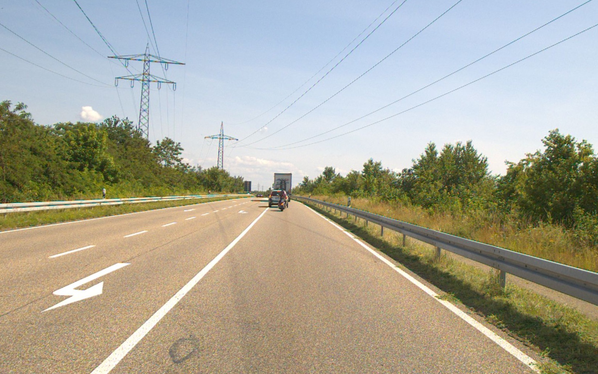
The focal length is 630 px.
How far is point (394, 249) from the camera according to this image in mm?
16338

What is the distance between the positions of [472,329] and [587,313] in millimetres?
2303

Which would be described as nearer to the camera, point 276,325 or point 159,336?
point 159,336

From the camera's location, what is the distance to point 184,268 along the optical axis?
1223 cm

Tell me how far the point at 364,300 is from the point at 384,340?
2.42 metres

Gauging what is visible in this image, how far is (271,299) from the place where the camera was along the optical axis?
875 centimetres

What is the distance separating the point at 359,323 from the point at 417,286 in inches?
127

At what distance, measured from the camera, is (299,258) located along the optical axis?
14482 mm

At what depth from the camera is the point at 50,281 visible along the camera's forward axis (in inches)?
397

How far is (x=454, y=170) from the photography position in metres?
69.0

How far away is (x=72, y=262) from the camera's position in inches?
498

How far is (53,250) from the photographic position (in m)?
15.0

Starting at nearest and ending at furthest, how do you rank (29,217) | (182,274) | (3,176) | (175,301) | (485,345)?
(485,345)
(175,301)
(182,274)
(29,217)
(3,176)

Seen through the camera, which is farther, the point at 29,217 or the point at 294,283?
the point at 29,217

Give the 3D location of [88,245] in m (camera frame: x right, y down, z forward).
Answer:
(-5.36, 1.43, 16.20)

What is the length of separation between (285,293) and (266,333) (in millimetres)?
2506

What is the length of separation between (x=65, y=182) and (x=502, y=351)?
145 ft

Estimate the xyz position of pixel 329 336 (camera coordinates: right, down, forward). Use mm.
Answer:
(329, 1529, 6788)

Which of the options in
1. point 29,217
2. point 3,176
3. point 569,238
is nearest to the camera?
point 569,238

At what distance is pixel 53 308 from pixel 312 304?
3.28m

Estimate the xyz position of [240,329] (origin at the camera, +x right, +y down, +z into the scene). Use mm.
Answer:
(-634, 1481, 6930)

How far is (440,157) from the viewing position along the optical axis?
69406 millimetres

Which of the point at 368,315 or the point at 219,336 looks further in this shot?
the point at 368,315
